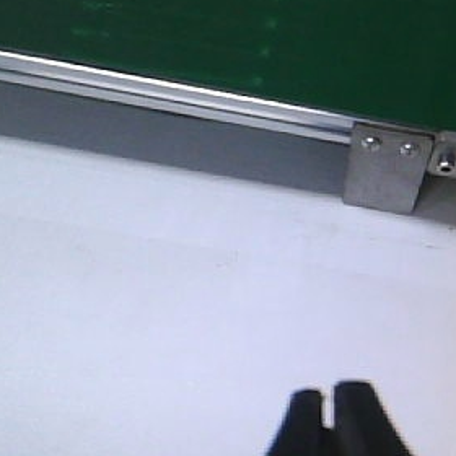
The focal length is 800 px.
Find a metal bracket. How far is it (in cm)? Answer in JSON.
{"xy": [390, 158], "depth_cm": 33.4}
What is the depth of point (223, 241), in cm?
36.9
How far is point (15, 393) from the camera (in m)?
0.336
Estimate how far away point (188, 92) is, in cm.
32.2
